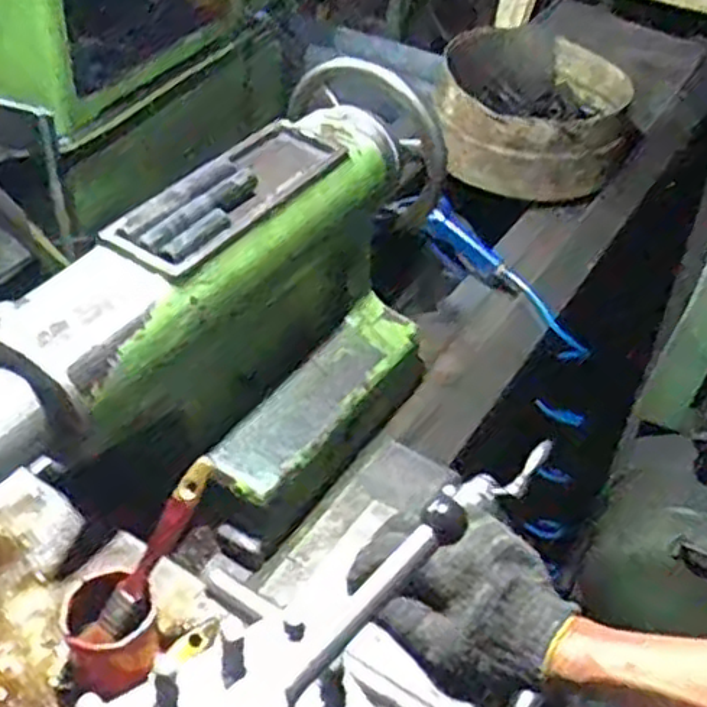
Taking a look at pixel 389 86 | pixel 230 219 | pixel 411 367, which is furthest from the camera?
pixel 411 367

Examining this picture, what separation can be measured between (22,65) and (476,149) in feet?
3.087

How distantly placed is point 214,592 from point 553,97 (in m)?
1.086

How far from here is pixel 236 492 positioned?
2.596 feet

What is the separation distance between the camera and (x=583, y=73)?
142.5cm

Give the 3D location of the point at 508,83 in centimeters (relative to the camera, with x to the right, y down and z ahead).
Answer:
(25.0, -43.7, 141.9)

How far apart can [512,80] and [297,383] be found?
2.537 ft

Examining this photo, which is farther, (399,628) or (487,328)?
(487,328)

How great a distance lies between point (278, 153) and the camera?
84.5 cm

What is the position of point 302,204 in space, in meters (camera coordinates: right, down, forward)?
(-0.045, -0.132, 0.781)

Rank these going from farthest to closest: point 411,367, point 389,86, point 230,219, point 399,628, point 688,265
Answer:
point 688,265 → point 411,367 → point 389,86 → point 230,219 → point 399,628

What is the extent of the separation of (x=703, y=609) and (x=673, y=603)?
0.043m

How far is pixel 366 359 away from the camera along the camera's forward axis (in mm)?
919

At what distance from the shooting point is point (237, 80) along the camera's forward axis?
8.083ft

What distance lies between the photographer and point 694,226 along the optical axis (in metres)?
1.337

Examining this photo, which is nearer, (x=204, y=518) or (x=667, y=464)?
(x=204, y=518)

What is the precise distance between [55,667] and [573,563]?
935 mm

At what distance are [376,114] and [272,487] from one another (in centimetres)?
40.2

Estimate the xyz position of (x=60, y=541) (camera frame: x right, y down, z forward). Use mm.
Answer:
(-234, 149, 708)

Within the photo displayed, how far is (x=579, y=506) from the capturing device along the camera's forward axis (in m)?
1.323

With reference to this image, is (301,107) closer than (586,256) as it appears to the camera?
Yes

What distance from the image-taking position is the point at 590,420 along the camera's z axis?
1246 millimetres

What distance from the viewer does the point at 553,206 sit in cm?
131.3
